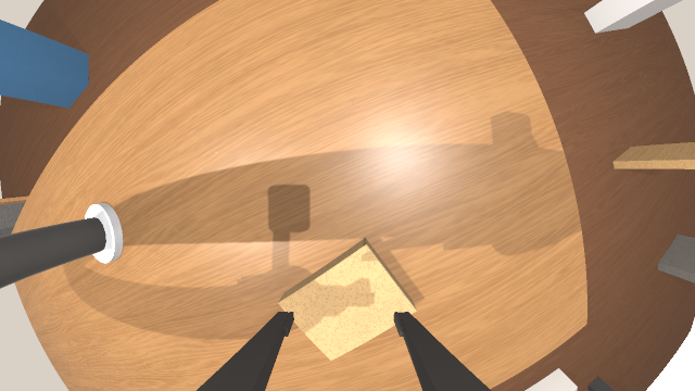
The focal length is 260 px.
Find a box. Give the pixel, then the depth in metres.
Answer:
(348,301), 0.245 metres

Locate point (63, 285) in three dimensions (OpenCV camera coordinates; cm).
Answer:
(-59.9, 18.9, 29.9)

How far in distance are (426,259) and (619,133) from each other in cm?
199.9

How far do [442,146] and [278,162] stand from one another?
0.561 feet

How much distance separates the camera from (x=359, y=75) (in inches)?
10.12

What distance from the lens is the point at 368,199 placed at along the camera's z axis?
266 millimetres

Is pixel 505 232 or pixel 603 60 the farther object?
pixel 603 60

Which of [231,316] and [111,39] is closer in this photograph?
[231,316]

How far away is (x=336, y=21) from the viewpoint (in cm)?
25.3

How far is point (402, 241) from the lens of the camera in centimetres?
26.8

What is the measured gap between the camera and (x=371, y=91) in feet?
0.846

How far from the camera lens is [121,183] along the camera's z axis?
0.275 metres

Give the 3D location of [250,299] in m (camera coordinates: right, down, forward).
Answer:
(-0.113, 0.121, 0.278)

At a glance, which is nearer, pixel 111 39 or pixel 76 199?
pixel 76 199

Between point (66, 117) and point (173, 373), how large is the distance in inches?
92.93

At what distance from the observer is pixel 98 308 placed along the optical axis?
11.62 inches

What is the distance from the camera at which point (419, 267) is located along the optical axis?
0.269 m

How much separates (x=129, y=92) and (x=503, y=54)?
49.9cm
